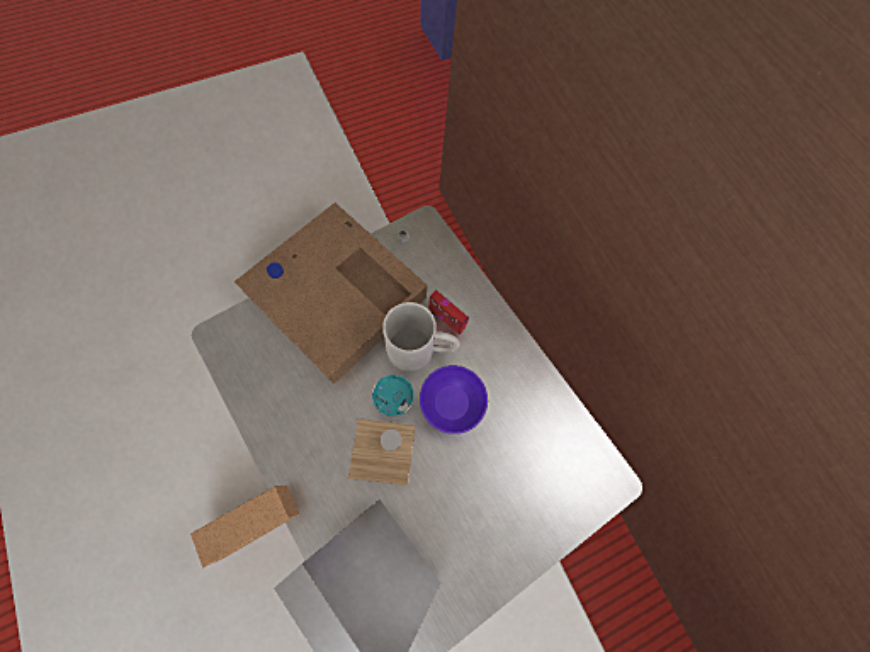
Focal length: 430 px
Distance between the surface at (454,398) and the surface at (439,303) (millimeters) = 144 mm
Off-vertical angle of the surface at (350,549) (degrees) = 23 degrees
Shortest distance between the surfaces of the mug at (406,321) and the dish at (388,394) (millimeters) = 13 mm
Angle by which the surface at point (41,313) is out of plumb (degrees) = 90 degrees
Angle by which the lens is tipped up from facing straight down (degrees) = 20 degrees
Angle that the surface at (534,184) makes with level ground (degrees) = 90 degrees
